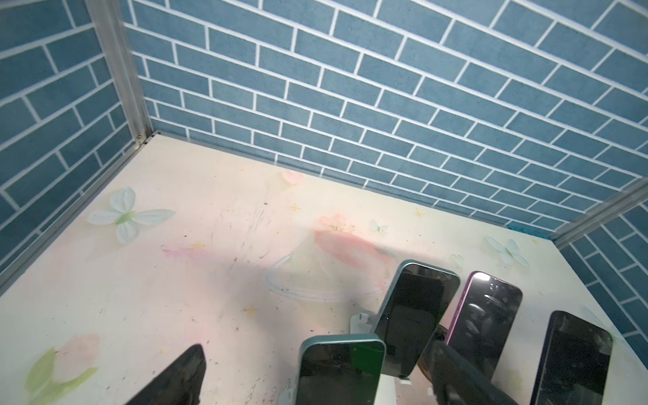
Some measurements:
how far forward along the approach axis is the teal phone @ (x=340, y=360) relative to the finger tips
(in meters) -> Roughly 0.046 m.
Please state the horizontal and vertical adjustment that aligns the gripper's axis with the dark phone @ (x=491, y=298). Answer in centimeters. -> 23.2 cm to the right / 13.8 cm down.
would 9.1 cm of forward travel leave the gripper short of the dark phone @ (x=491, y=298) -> Yes.
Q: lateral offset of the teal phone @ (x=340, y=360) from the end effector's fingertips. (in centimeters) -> 1.8 cm to the right.
